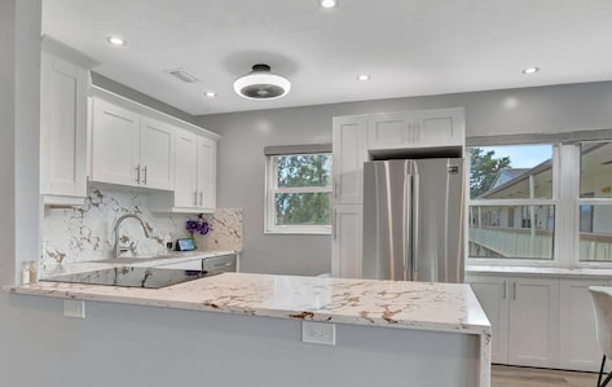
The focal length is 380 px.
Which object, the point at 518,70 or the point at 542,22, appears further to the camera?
the point at 518,70

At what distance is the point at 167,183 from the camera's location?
3753mm

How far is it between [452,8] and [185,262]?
9.80 feet

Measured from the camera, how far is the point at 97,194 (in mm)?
3449

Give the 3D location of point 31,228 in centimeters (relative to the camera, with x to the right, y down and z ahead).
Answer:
(-139, 18, 200)

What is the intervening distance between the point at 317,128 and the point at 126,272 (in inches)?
99.2

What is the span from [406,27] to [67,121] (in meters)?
2.23

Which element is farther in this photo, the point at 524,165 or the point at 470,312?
the point at 524,165

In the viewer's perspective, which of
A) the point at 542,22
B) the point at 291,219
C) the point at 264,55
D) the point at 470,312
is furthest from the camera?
the point at 291,219

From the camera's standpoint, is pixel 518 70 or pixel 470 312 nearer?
pixel 470 312

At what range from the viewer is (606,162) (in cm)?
343

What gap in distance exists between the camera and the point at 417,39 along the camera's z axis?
103 inches

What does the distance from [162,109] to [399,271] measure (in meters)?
2.95

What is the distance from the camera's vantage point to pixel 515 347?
316 centimetres

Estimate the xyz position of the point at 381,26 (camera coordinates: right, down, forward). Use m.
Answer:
(0.48, -1.04, 2.44)

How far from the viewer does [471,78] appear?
10.8 feet

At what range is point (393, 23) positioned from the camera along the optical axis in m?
2.40

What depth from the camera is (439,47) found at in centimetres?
271

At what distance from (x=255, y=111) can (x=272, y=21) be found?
2.05 meters

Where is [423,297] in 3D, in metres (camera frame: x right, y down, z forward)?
(0.50, 0.44, 1.58)

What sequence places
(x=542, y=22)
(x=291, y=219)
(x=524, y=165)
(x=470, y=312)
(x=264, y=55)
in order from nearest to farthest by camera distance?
(x=470, y=312) < (x=542, y=22) < (x=264, y=55) < (x=524, y=165) < (x=291, y=219)

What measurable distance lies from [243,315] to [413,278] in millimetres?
1919

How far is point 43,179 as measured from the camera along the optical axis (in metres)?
2.36
